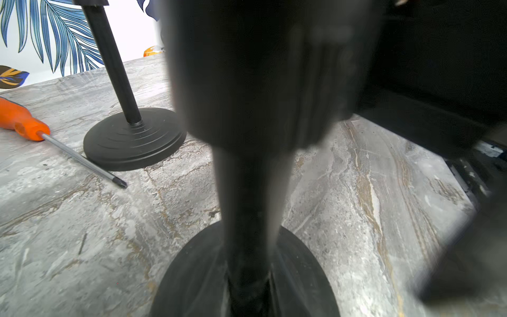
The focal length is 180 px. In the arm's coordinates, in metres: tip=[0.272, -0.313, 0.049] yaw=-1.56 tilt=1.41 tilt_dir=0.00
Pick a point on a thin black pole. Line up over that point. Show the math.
Thin black pole: at (94, 11)
Going straight down, the gripper lands at: (247, 282)
Error right in the picture ≈ -0.135 m
Error up in the picture ≈ 0.136 m
Picture right, in the arm's axes = (cos(yaw), sin(yaw)) = (cos(-1.56), sin(-1.56)) = (0.011, -1.000)
Picture up, in the arm's axes = (-sin(yaw), cos(yaw)) = (1.000, 0.011)
Move = error right * picture right + error up * picture up = -0.135 * (0.011, -1.000) + 0.136 * (1.000, 0.011) = (0.135, 0.136) m
Target = tip + move = (0.272, -0.313) + (0.135, 0.136) = (0.407, -0.177) m
Length of the move = sqrt(0.135^2 + 0.136^2) = 0.192 m
Lined up already (within 0.02 m)? 0.192 >= 0.02, so no
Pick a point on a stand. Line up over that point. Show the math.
Stand: at (136, 138)
Going straight down, the gripper lands at: (247, 282)
Error right in the picture ≈ -0.131 m
Error up in the picture ≈ 0.126 m
Picture right, in the arm's axes = (cos(yaw), sin(yaw)) = (cos(-1.56), sin(-1.56)) = (0.011, -1.000)
Picture up, in the arm's axes = (-sin(yaw), cos(yaw)) = (1.000, 0.011)
Move = error right * picture right + error up * picture up = -0.131 * (0.011, -1.000) + 0.126 * (1.000, 0.011) = (0.125, 0.132) m
Target = tip + move = (0.272, -0.313) + (0.125, 0.132) = (0.397, -0.181) m
Length of the move = sqrt(0.125^2 + 0.132^2) = 0.182 m
Lined up already (within 0.02 m)? 0.182 >= 0.02, so no
